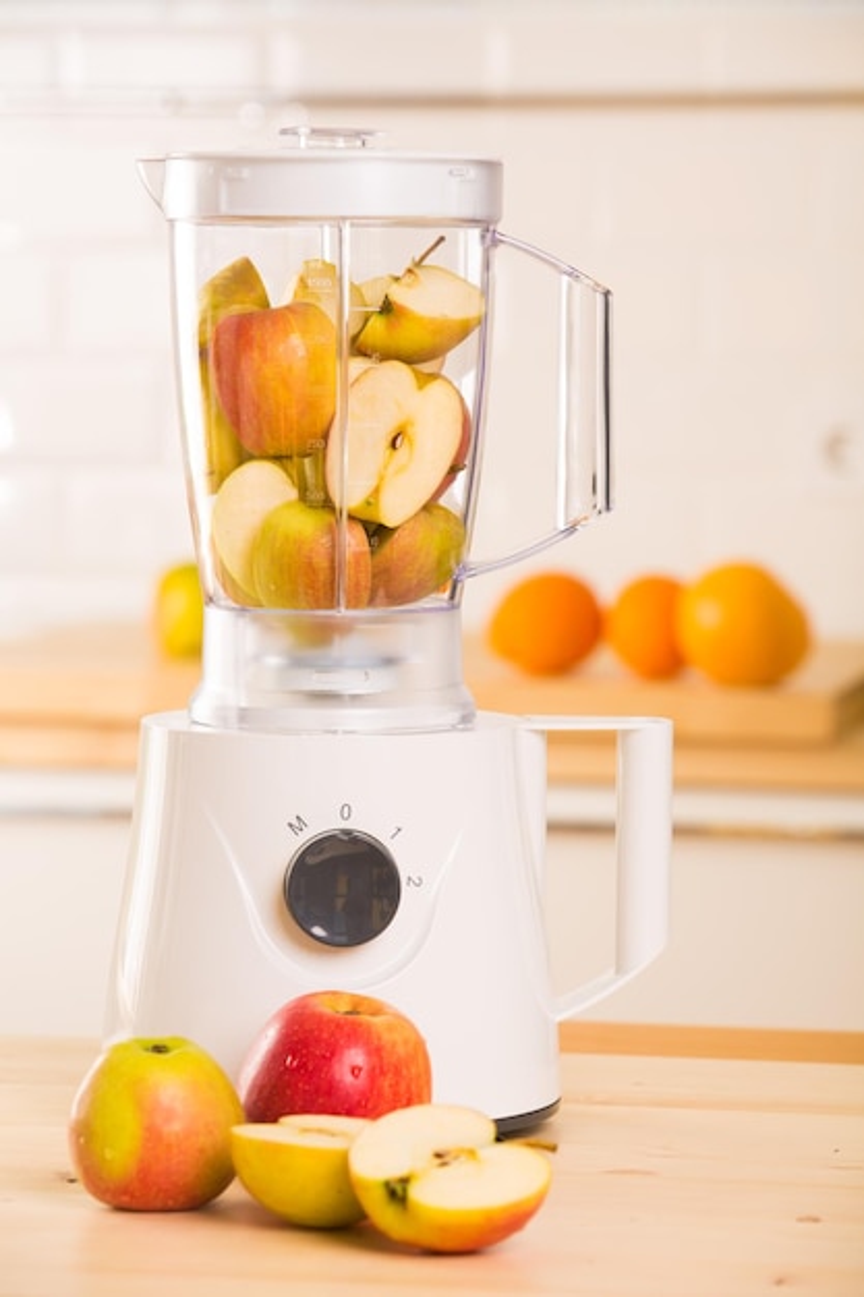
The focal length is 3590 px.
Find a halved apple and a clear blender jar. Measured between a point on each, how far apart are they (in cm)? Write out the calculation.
Halved apple: at (446, 1177), depth ≈ 129.2 cm
Clear blender jar: at (349, 419), depth ≈ 148.0 cm
Offset in the image plane ≈ 28.8 cm
Depth offset = 148.0 - 129.2 = 18.8 cm
Total distance = √(offset in the image plane² + depth offset²) = √(28.8² + 18.8²) = 34.4 cm
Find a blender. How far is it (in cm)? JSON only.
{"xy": [363, 626], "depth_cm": 147.6}
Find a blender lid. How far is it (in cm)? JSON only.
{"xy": [326, 181], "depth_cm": 143.8}
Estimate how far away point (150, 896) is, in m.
1.48
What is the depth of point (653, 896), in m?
1.51
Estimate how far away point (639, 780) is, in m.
1.50
